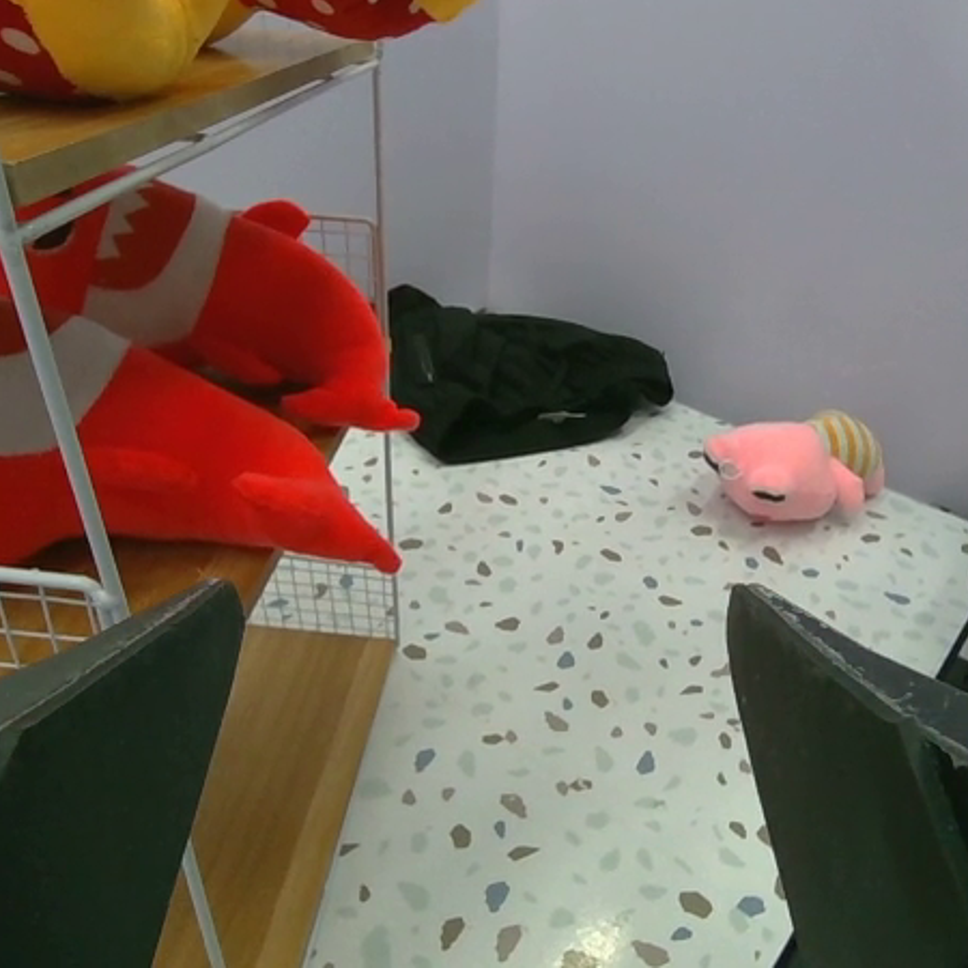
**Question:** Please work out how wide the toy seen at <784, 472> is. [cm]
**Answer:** 9.2

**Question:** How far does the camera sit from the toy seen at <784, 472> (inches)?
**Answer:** 29.3

